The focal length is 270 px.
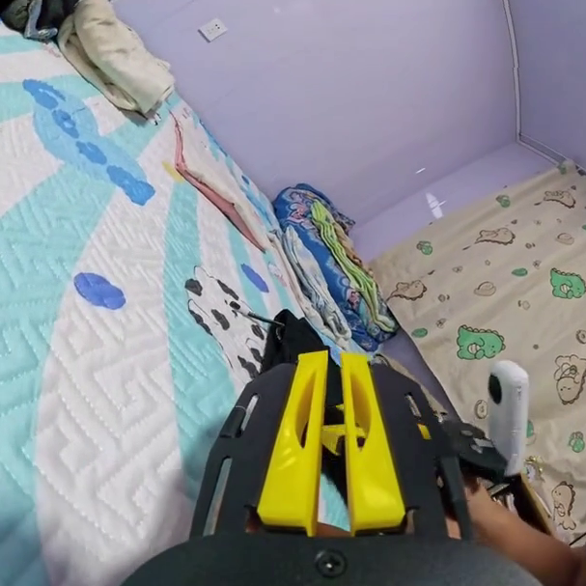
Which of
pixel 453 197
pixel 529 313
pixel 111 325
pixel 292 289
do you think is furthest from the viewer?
pixel 453 197

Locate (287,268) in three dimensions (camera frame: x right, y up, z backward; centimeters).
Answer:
(-2.5, 10.1, -113.9)

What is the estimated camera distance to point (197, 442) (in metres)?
0.205

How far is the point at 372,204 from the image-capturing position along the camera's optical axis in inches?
107.80

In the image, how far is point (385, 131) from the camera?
2242 mm

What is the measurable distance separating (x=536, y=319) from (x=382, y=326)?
47.02 inches

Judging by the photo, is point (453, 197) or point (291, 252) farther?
point (453, 197)

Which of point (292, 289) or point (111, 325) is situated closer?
point (111, 325)

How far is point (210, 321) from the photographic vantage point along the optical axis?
39.5cm

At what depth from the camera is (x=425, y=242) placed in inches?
90.41

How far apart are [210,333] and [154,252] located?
14.6cm

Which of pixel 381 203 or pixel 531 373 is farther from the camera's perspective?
pixel 381 203

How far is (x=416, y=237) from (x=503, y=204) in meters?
0.954

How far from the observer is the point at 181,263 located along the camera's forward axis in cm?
43.9

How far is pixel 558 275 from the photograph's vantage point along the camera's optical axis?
1.492m

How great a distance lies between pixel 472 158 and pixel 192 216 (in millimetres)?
3311

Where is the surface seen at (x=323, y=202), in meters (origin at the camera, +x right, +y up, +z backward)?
(0.262, 0.846, -2.478)

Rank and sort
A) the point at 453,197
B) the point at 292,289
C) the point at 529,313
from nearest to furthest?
1. the point at 292,289
2. the point at 529,313
3. the point at 453,197

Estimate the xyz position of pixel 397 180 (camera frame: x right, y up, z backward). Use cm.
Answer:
(102.3, 121.8, -261.4)

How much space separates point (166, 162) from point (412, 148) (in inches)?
99.68

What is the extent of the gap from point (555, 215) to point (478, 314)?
4.530 ft

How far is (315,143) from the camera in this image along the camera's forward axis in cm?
219.3

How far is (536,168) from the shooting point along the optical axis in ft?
6.993
